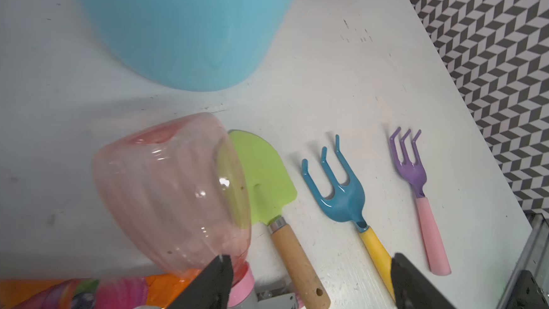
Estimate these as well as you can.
What's the sideways correction so the jaws line up with the handle seen at column 433, row 242? Give it in centimetres. A rough figure will do. Number only. Use signs: + is right.

20

What is the distance that the fingertips are from the purple fork? Give it in centimetres. A rough figure will do. Number only.

32

Would moving the gripper 10 cm in its pointing direction leave it still before the handle seen at column 433, row 242?

yes

